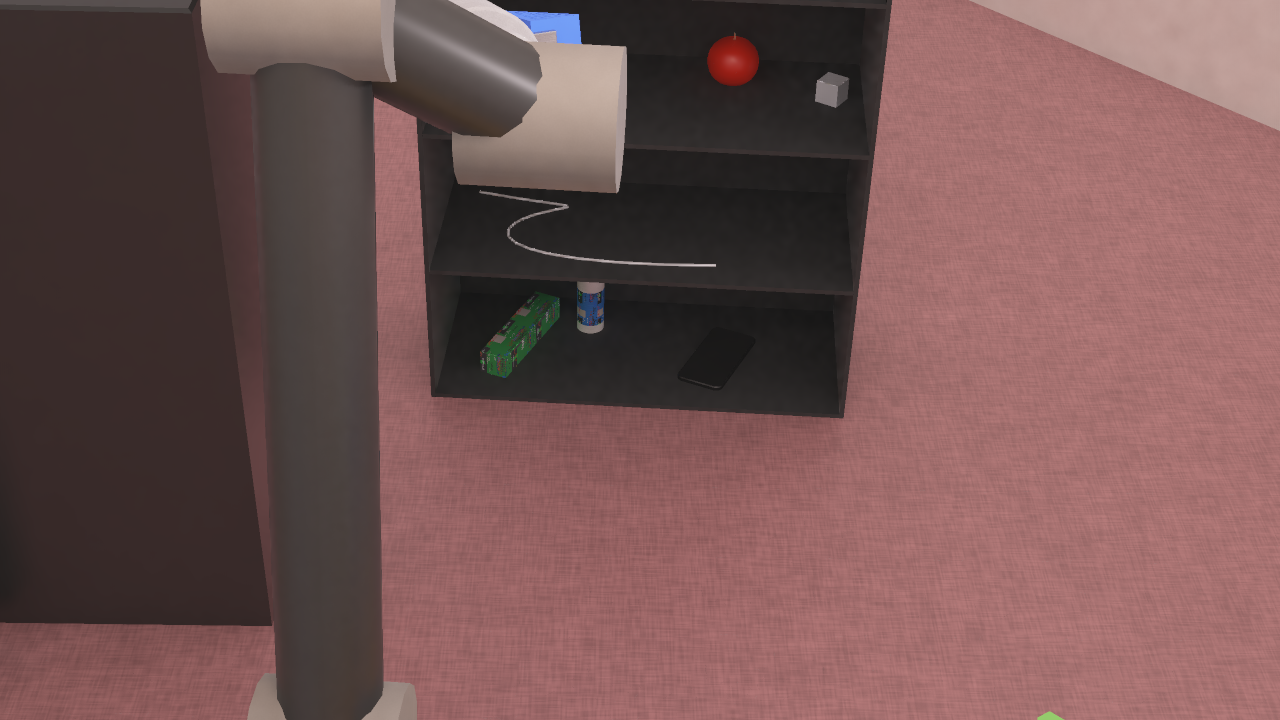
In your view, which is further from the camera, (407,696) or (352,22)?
(407,696)

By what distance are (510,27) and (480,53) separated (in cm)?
16.1

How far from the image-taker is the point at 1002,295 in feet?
10.197

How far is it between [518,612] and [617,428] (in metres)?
0.435

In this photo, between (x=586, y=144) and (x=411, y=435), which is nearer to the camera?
(x=586, y=144)

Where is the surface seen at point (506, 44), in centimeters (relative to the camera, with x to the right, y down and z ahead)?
(-6.5, -15.3, 86.0)

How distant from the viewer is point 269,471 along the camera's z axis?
902 mm

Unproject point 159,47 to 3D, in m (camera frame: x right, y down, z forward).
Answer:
(-0.513, -0.334, 1.897)

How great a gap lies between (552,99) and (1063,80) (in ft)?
10.222

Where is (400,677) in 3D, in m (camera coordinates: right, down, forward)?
(-0.314, 0.416, 2.328)

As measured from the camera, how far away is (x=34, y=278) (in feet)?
6.779

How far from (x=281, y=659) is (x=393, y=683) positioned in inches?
2.73

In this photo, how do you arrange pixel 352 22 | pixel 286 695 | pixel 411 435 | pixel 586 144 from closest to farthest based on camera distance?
pixel 352 22 < pixel 586 144 < pixel 286 695 < pixel 411 435

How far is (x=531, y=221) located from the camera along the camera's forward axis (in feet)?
9.218

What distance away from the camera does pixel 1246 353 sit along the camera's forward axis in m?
2.983

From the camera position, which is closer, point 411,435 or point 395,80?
point 395,80

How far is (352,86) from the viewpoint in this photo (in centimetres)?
81.9

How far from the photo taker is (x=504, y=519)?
259.0 centimetres

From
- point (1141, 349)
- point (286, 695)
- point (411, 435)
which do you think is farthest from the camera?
point (1141, 349)

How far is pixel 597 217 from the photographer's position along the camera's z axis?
282.5cm

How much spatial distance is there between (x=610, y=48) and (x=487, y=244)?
1.880 metres

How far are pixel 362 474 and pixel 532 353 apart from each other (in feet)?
6.637

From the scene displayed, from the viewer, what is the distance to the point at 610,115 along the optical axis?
864 mm
